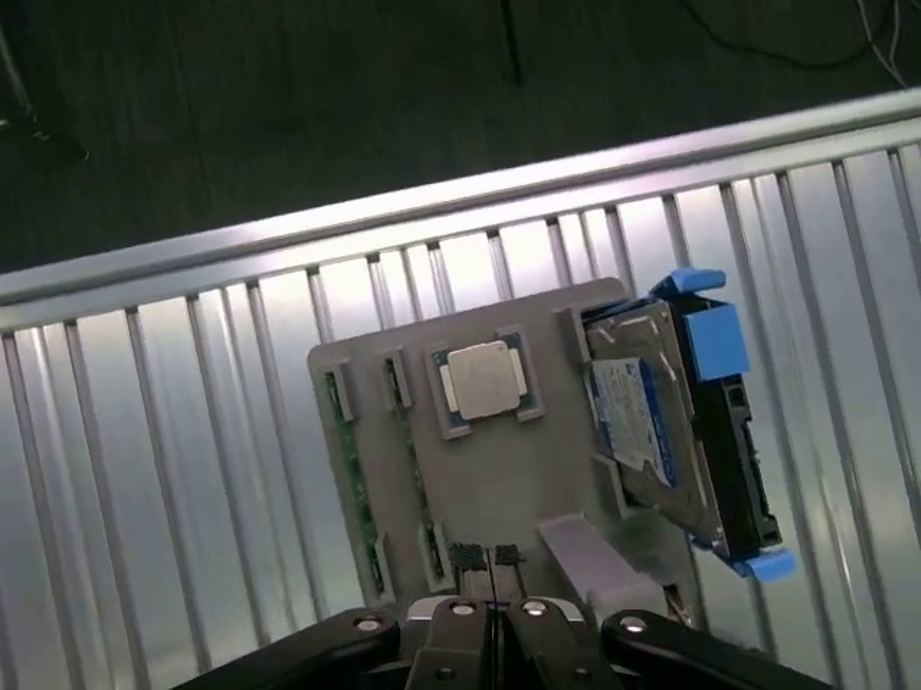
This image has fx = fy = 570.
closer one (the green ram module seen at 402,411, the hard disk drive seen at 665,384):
the hard disk drive
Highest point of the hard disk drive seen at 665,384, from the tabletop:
16.2 cm
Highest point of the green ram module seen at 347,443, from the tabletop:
3.2 cm
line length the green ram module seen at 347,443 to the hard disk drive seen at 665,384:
19.1 cm
